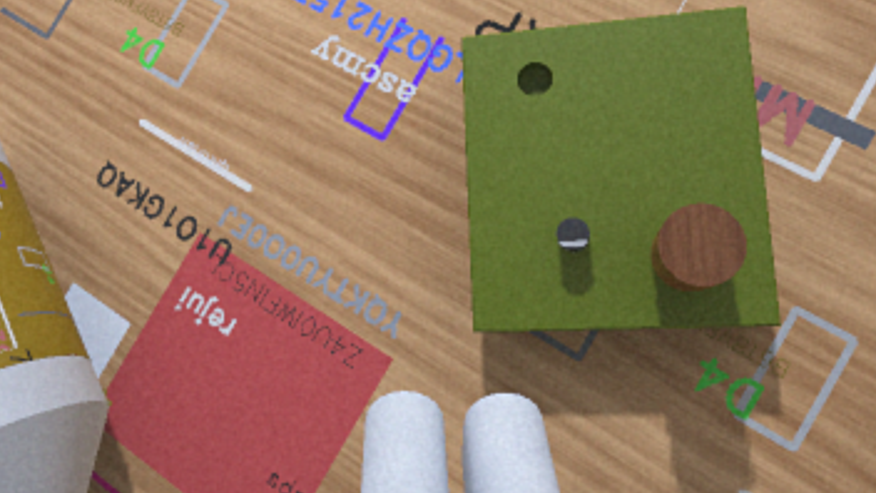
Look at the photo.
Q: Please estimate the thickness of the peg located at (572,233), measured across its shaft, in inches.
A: Roughly 0.3 inches.
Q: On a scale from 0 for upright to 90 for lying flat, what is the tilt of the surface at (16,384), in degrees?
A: Roughly 30 deg.
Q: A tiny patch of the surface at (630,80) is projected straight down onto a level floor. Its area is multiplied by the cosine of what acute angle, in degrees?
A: Roughly 0 deg.
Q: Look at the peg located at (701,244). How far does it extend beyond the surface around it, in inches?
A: Roughly 0.9 inches.
